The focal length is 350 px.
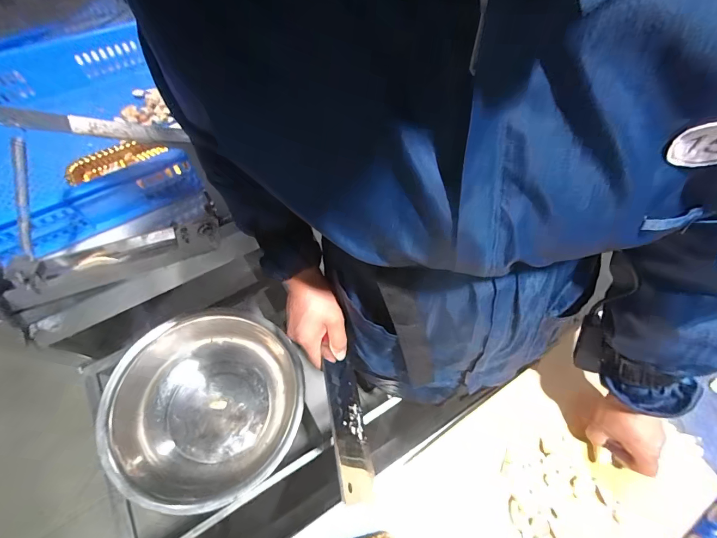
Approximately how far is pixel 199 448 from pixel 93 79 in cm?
79.1

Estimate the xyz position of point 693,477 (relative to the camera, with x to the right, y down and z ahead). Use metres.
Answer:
(0.493, 0.307, 0.513)

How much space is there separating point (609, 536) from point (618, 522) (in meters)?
0.023

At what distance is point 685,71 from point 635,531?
58.4cm

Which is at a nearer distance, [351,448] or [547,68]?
[547,68]

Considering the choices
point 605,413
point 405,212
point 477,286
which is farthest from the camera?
point 605,413

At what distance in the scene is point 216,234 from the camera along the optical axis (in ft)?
2.071

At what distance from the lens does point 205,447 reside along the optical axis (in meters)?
0.689

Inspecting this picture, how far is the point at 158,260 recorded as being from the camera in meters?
0.607

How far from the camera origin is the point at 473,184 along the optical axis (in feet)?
0.634

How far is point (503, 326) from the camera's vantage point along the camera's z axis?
35.4 centimetres

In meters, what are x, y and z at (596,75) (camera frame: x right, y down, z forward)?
(0.107, -0.087, 0.156)

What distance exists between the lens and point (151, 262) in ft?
1.996

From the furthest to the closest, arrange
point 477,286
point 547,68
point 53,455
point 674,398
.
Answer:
point 53,455
point 674,398
point 477,286
point 547,68

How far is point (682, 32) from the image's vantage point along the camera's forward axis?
0.139 m

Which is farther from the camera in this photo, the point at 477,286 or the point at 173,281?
the point at 173,281

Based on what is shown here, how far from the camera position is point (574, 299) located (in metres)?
0.386

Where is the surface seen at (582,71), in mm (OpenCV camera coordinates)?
(100, -88, 156)

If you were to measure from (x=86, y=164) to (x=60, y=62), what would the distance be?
0.893 ft

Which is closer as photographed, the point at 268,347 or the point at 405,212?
the point at 405,212

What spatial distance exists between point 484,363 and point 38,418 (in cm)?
145.1

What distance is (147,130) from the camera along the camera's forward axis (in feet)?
1.437

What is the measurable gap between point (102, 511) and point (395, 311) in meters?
1.346
